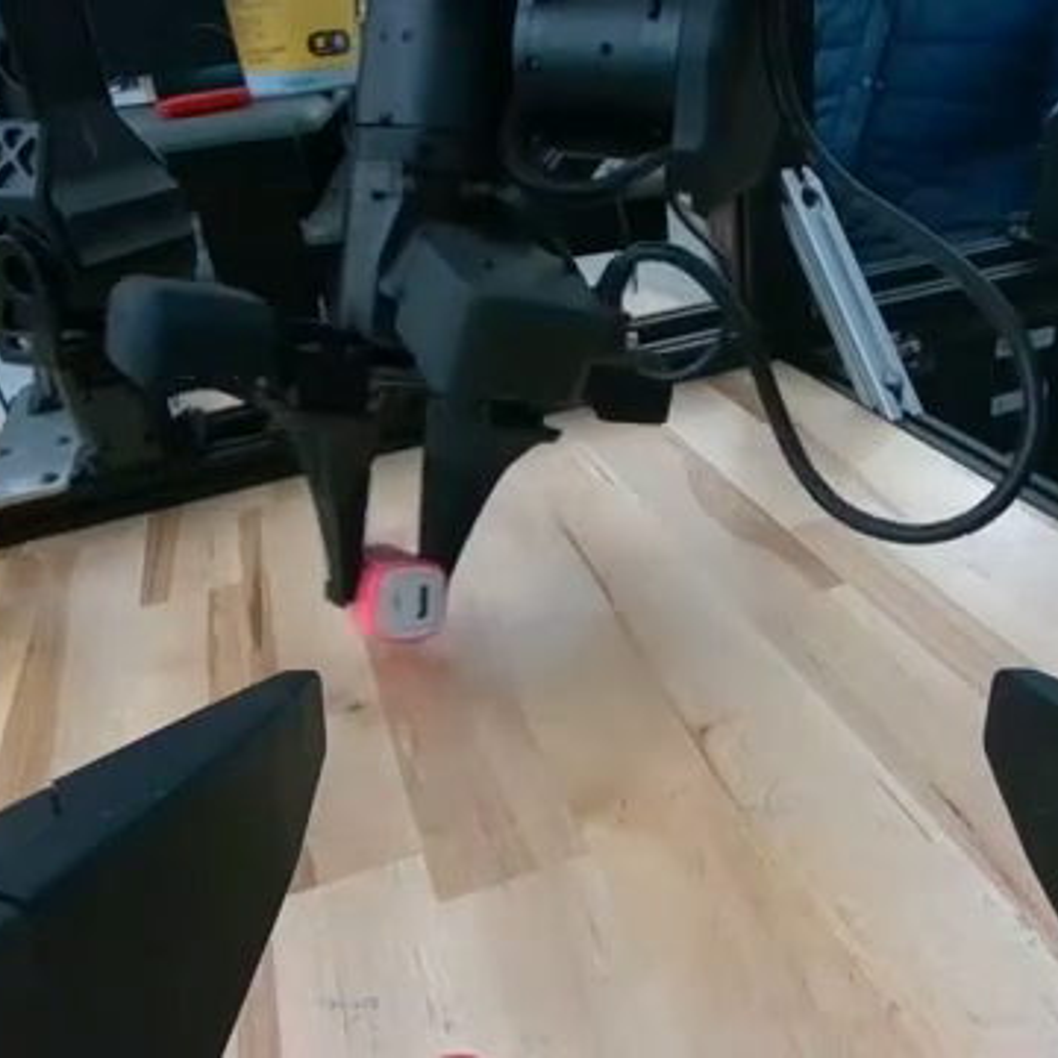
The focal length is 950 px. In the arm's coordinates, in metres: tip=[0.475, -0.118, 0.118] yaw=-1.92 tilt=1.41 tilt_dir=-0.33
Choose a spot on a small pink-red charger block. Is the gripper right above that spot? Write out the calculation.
Small pink-red charger block: pixel (398, 598)
Where the gripper would land: below the image
Gap right in the image ≈ -0.085 m
Gap up in the image ≈ 0.195 m
Image right, in the arm's axes = (cos(yaw), sin(yaw)) = (cos(-1.92), sin(-1.92)) = (-0.342, -0.940)
Image up, in the arm's axes = (-sin(yaw), cos(yaw)) = (0.940, -0.342)
Move = gap right * image right + gap up * image up = -0.085 * (-0.342, -0.940) + 0.195 * (0.940, -0.342) = (0.212, 0.013) m
Goal = tip + move = (0.475, -0.118) + (0.212, 0.013) = (0.687, -0.105) m
Distance to move = sqrt(0.212^2 + 0.013^2) = 0.212 m
Lined up (within 0.02 m)? 0.212 >= 0.02, so no
